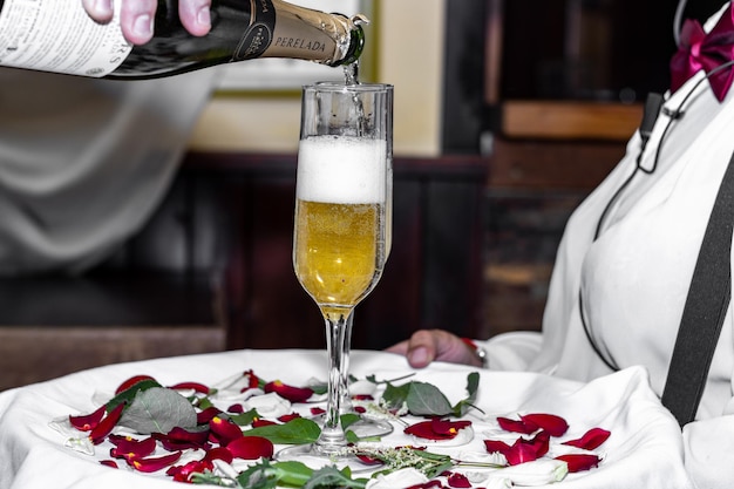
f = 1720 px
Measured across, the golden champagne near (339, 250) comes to 52 mm.
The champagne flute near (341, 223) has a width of 53 mm.
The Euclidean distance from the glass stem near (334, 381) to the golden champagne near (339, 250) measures 77 mm.
